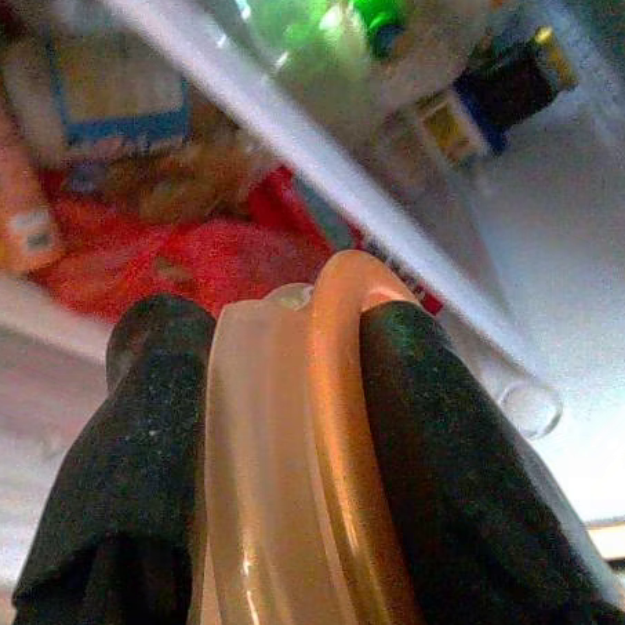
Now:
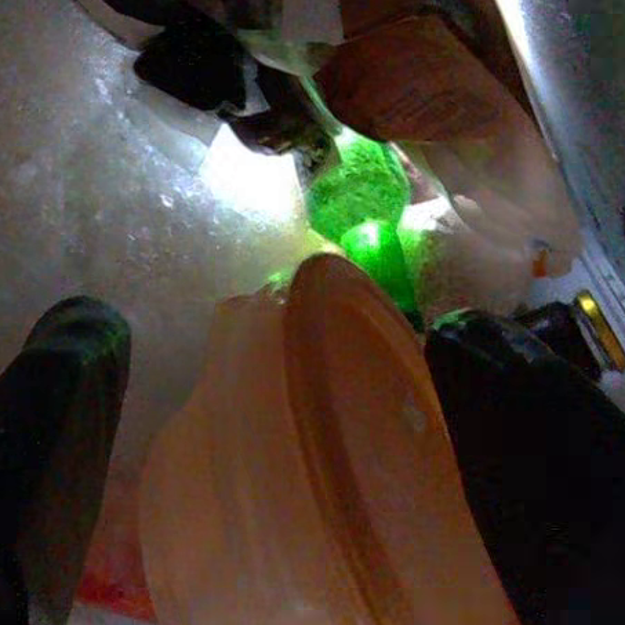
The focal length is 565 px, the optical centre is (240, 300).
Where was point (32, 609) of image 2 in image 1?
on the gripper
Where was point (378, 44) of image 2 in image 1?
out of view
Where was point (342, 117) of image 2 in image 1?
out of view
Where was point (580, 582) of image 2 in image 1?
on the gripper
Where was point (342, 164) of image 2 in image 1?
out of view
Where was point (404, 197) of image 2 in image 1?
out of view
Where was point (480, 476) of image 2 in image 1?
on the gripper
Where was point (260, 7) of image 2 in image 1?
out of view
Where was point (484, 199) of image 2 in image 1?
out of view
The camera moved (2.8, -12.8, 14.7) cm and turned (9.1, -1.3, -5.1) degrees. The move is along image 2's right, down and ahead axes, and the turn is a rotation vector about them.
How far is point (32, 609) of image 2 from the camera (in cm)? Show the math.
In image 1: it moves with the camera, so can't triangulate
Depth ~ 6.0 cm
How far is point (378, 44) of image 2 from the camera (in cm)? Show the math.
In image 1: out of view, so can't triangulate
Depth ~ 23.2 cm
